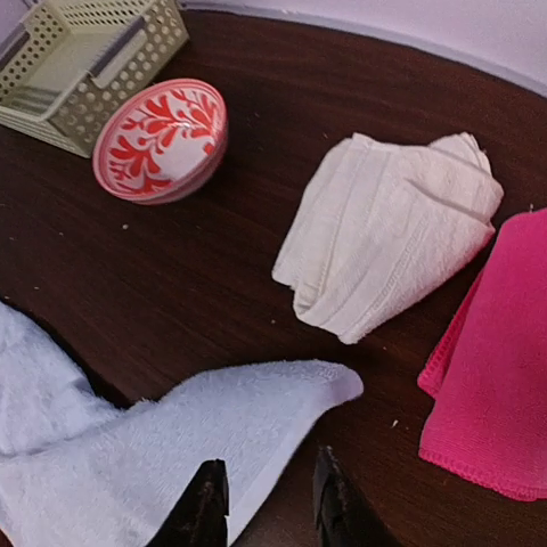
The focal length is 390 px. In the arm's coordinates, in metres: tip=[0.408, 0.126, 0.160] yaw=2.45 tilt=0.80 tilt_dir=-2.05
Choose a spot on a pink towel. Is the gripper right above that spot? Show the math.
Pink towel: at (519, 375)
Spot straight below the gripper: (324, 438)
Error right in the image ≈ 0.105 m
Error up in the image ≈ 0.024 m
Image right, in the arm's axes = (cos(yaw), sin(yaw)) = (cos(2.45), sin(2.45)) = (-0.770, 0.638)
Image up, in the arm's axes = (-sin(yaw), cos(yaw)) = (-0.638, -0.770)
Move = error right × image right + error up × image up = 0.105 × (-0.770, 0.638) + 0.024 × (-0.638, -0.770) = (-0.096, 0.049) m
Target = tip + move = (0.408, 0.126) + (-0.096, 0.049) = (0.312, 0.175) m
Distance to move = √((-0.096)² + 0.049²) = 0.108 m
Lined up (within 0.02 m)? 0.108 ≥ 0.02, so no
